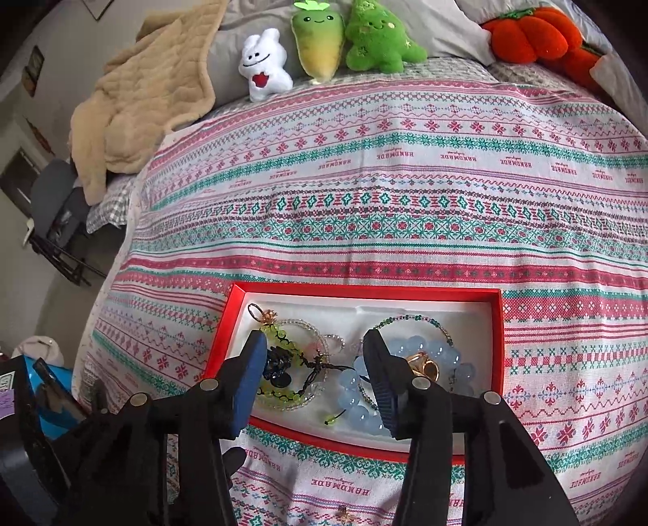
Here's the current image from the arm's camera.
is the spot at (160, 270) further away than 6.2 inches from cam
Yep.
How far from the camera would you say the spot at (332, 378) is?
5.6 inches.
I want to know how far the spot at (406, 432) is from the camera.
2.5 inches.
